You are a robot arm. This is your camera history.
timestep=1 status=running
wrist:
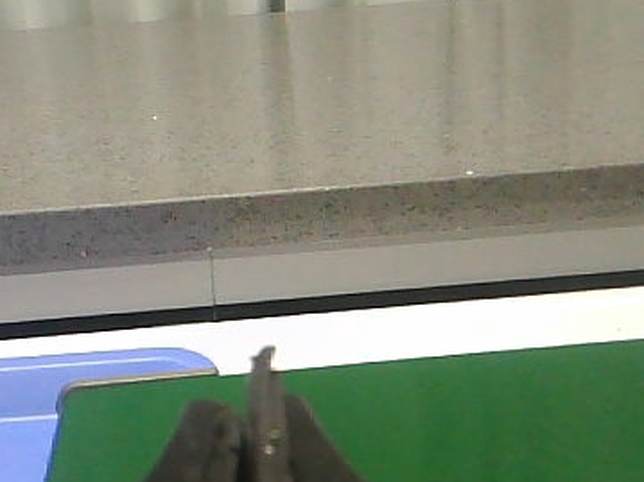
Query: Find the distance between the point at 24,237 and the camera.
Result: Approximately 56.4 cm.
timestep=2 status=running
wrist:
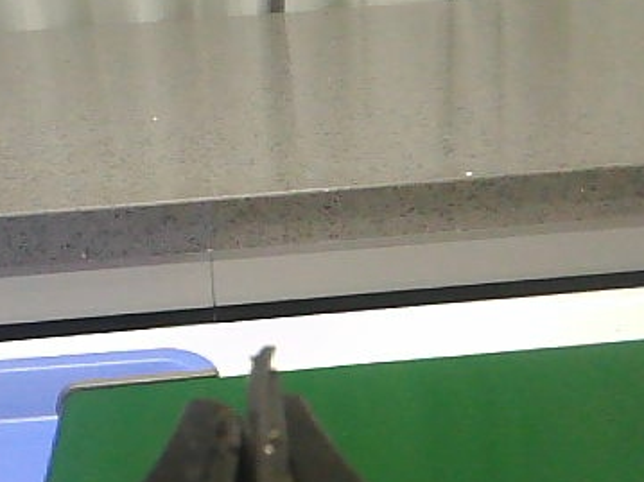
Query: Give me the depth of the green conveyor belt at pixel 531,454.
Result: Approximately 37.4 cm.
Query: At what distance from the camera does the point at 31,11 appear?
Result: Approximately 114.3 cm.
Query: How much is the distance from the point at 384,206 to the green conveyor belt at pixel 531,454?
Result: Approximately 25.2 cm.
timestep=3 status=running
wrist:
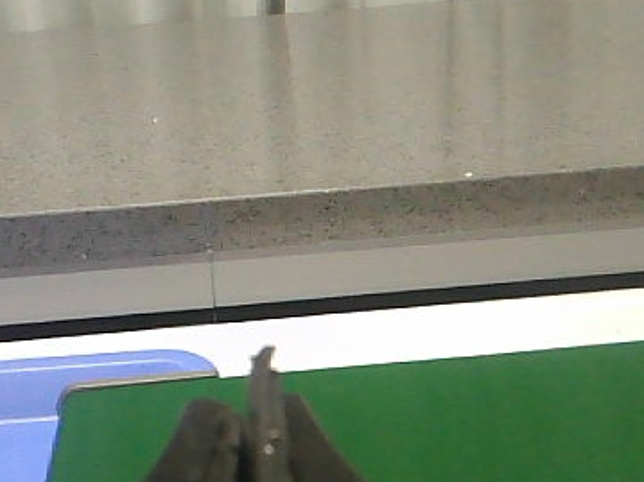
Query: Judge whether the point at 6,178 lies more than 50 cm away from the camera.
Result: Yep.
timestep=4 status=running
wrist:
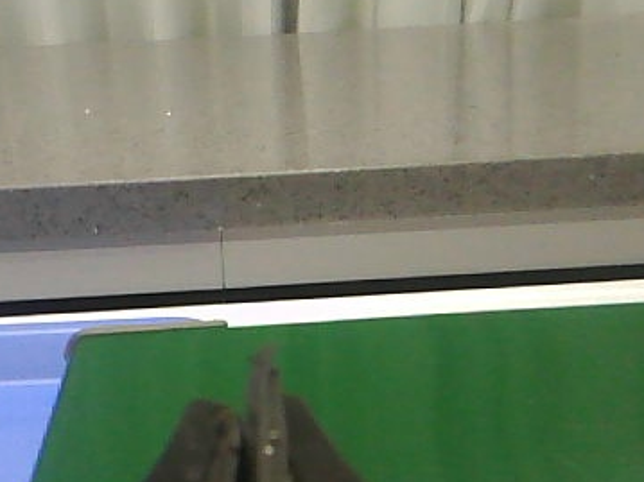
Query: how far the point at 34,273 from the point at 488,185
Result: Approximately 31.5 cm.
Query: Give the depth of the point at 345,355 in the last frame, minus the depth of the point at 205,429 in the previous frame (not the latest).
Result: 30.3 cm.
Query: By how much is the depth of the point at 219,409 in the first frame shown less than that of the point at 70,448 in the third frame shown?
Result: 27.4 cm.
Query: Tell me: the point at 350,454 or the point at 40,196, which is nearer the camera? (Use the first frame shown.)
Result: The point at 350,454.
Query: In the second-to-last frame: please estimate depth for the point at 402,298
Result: Approximately 63.6 cm.
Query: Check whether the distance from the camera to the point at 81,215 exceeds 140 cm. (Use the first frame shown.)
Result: Nope.
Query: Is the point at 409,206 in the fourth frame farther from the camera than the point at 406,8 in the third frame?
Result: Nope.
